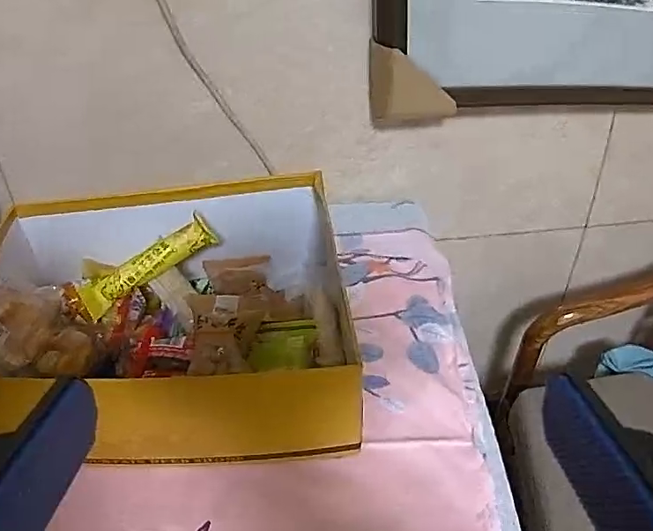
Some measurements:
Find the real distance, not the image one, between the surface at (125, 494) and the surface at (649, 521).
about 40.8 cm
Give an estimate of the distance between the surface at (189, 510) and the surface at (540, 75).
about 54.8 cm
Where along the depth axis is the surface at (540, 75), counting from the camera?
about 54.0 cm
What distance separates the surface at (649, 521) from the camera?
about 7.0 cm
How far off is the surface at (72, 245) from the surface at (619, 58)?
about 64.5 cm
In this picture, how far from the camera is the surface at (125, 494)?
about 38.7 cm
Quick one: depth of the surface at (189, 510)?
about 37.9 cm
